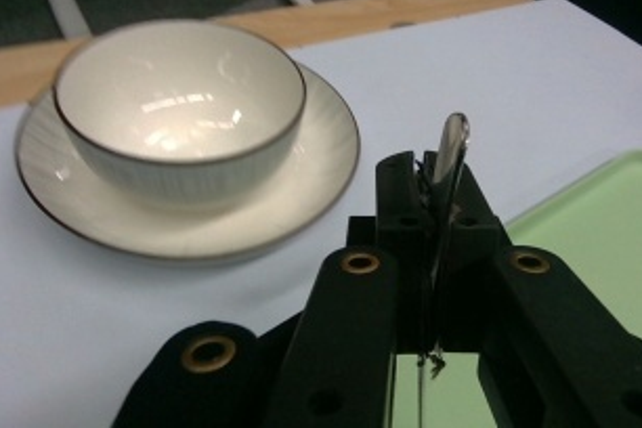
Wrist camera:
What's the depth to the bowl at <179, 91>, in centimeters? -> Looks like 25.6 centimeters.
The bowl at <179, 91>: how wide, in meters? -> It's about 0.108 meters across.
